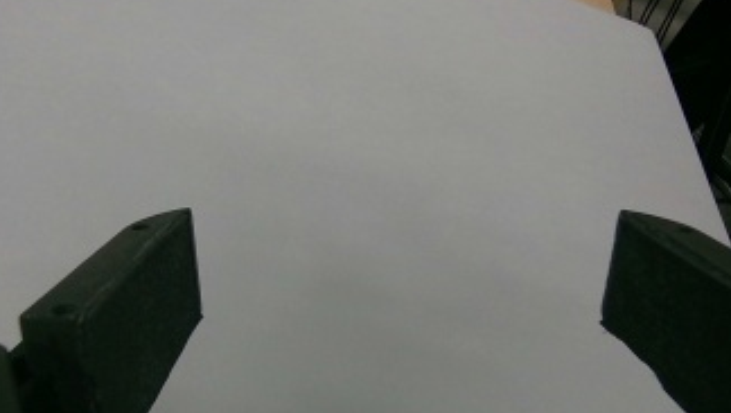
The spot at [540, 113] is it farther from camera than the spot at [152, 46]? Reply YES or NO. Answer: YES
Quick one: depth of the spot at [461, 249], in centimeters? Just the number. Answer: 18.6
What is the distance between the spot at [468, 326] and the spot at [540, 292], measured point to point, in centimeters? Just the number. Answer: 3.5
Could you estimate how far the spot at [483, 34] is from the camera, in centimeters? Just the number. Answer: 28.3
